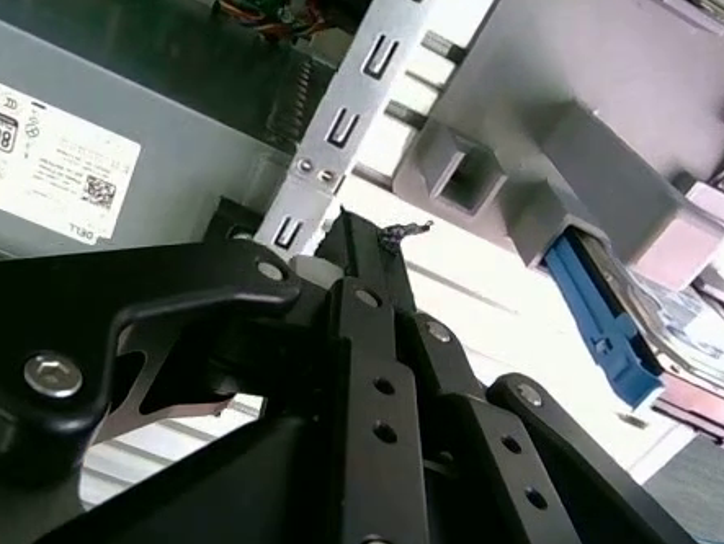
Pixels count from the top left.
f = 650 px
The camera sees point [245, 298] at a depth of 10 cm.
Point [334, 48] sits 33 cm from the camera.
Point [683, 231] has a depth from the camera of 24 cm.
Seen from the camera, point [277, 185] lies at a depth of 21 cm.
Along the camera's viewing axis, point [290, 62] is 30 cm out.
